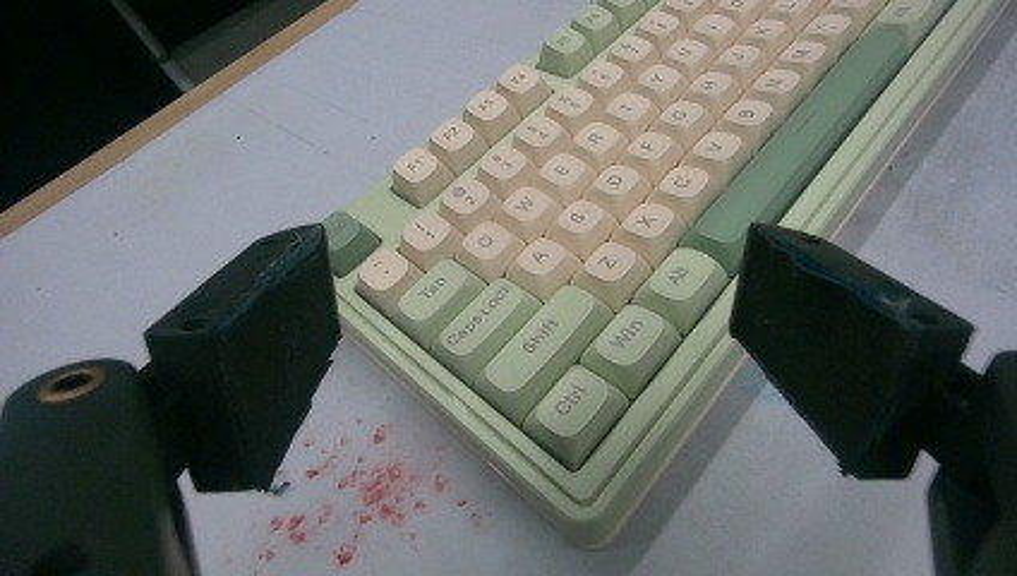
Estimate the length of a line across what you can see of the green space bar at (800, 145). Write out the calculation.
True size: about 1.7 cm
Edge pixels: (780, 128), (822, 164)
Size in pixels = sqrt((822 - 780)^2 + (164 - 128)^2) = 55 px
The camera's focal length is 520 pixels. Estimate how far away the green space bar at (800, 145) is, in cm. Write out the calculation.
Depth = focal length * true size / size in pixels = 520 * 1.7 / 55 = 16.1 cm
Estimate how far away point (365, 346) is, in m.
0.176
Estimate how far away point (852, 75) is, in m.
0.173
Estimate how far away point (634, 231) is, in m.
0.155
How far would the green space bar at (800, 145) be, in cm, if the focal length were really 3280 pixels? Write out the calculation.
Depth = focal length * true size / size in pixels = 3280 * 1.7 / 55 = 101.4 cm
